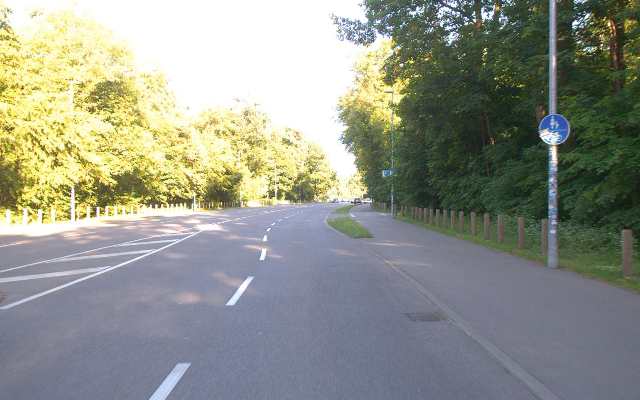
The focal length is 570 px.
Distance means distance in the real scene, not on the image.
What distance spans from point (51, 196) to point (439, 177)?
76.5 feet

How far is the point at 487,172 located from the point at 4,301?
24.5 m

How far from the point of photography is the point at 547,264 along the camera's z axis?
11.8 m

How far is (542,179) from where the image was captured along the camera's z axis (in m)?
17.4

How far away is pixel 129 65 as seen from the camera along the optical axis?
4187 centimetres

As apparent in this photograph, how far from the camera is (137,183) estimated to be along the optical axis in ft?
180

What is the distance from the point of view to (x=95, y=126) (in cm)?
3945

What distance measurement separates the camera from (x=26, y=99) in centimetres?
3882

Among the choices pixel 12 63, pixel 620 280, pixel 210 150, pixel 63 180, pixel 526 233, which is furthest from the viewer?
pixel 210 150

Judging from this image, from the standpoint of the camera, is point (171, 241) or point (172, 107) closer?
point (171, 241)

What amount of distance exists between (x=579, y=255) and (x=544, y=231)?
13.9 ft

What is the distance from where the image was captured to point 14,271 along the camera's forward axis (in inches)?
458

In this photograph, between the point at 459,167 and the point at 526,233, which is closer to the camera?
the point at 526,233

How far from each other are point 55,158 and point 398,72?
69.2 ft

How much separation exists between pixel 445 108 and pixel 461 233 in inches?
268

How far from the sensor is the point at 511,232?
18.8m

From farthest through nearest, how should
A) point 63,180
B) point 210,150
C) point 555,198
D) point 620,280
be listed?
point 210,150 > point 63,180 > point 555,198 > point 620,280

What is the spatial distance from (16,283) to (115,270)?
2038 mm

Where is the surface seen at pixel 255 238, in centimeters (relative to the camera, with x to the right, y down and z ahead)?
(-231, 132, 2060)

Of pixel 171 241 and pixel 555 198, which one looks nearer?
pixel 555 198

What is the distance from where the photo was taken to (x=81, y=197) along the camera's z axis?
40456 mm

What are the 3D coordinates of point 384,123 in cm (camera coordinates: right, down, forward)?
(674, -771, 5975)

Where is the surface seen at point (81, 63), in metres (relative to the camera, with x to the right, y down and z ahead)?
(-16.55, -9.06, 40.05)
